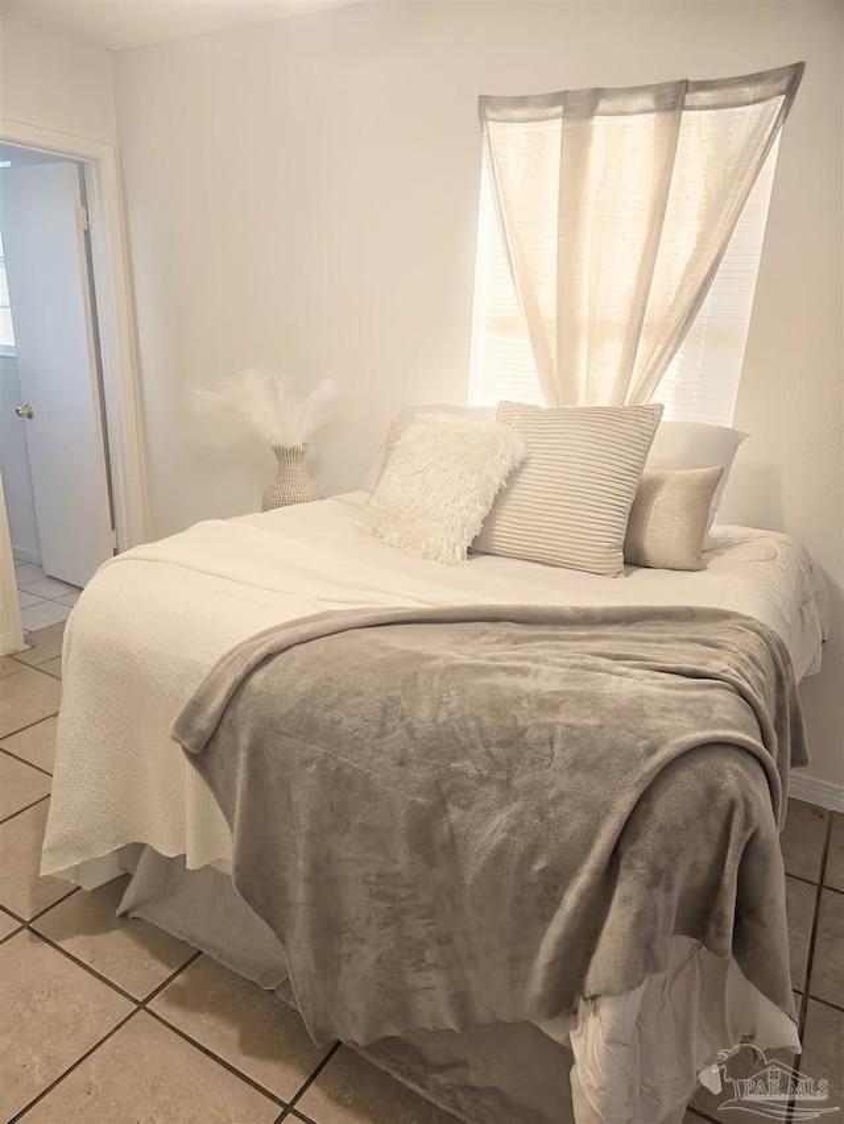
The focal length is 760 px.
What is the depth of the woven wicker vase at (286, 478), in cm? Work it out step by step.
Endpoints: (278, 445), (278, 508)
True size ≈ 25.0 cm
Size in pixels = 508 - 445 = 63 px
Depth = focal length · true size / size in pixels = 760 · 25.0 / 63 = 301.6 cm
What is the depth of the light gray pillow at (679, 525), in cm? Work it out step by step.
Endpoints: (672, 470), (672, 571)
True size ≈ 26.8 cm
Size in pixels = 571 - 470 = 101 px
Depth = focal length · true size / size in pixels = 760 · 26.8 / 101 = 201.7 cm
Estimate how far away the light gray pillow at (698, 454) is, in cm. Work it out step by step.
Endpoints: (745, 434), (707, 535)
True size ≈ 30.9 cm
Size in pixels = √((745 - 707)² + (535 - 434)²) = 108 px
Depth = focal length · true size / size in pixels = 760 · 30.9 / 108 = 217.4 cm
